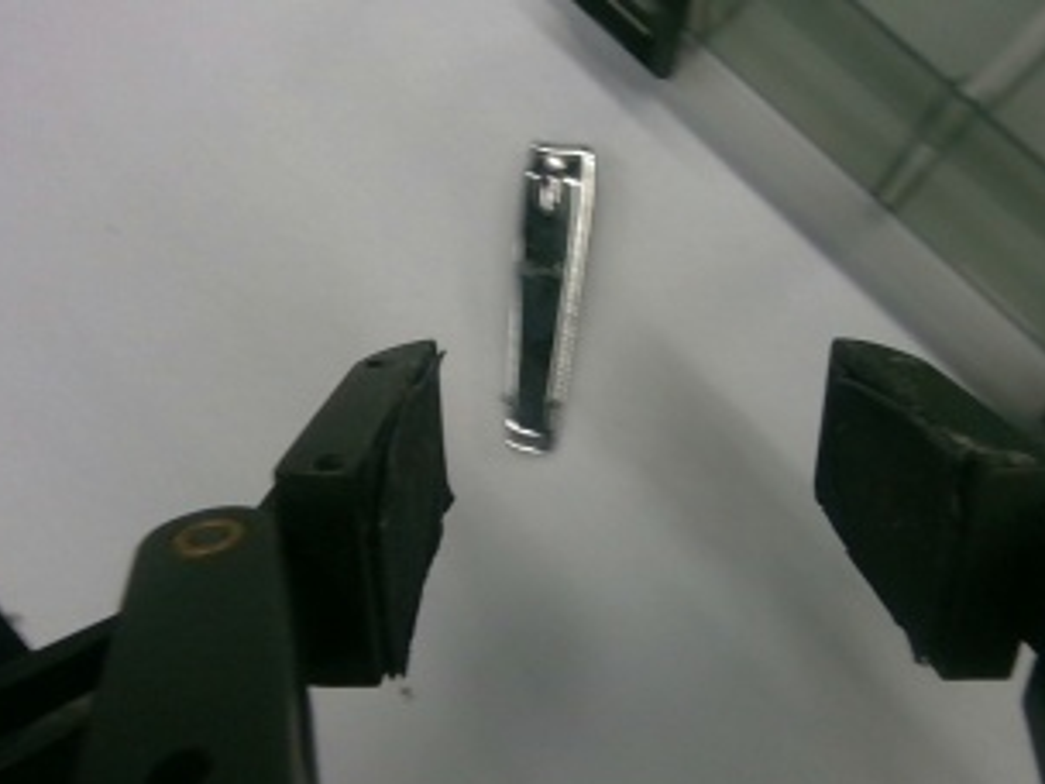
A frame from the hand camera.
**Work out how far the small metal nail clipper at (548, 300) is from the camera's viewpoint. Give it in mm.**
Around 136mm.

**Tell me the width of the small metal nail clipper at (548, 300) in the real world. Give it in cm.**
It measures about 1.1cm.

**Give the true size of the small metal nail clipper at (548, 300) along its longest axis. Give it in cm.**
It's 5.8cm long.

